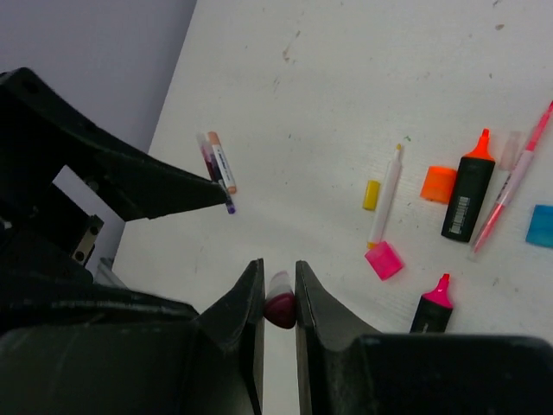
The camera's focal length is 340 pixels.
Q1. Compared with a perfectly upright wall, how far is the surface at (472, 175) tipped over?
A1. approx. 84 deg

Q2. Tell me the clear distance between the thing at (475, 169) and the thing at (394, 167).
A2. approx. 6 cm

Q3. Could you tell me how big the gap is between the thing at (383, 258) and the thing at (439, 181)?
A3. approx. 6 cm

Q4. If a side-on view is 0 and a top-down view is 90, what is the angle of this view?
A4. approx. 49 deg

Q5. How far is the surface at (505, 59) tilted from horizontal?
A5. approx. 0 deg

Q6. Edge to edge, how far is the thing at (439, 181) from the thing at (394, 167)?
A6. approx. 3 cm

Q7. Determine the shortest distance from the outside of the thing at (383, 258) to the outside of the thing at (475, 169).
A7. approx. 5 cm

